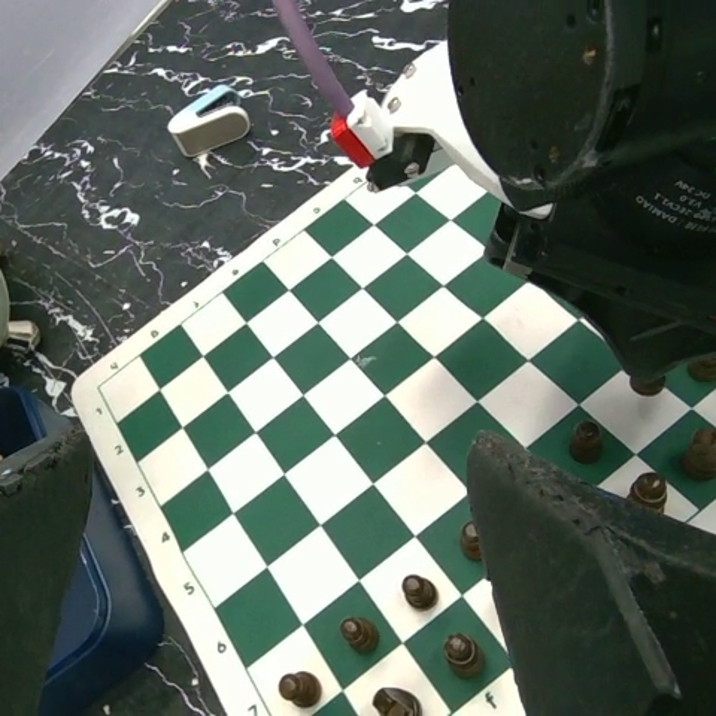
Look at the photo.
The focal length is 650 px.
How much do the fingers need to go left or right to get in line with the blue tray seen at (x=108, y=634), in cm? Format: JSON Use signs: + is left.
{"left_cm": 8.6}
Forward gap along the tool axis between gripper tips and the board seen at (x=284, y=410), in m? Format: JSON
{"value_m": 0.150}
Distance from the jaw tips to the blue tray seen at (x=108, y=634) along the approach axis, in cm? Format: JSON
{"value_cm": 1.7}
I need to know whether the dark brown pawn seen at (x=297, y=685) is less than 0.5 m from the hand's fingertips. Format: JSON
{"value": true}
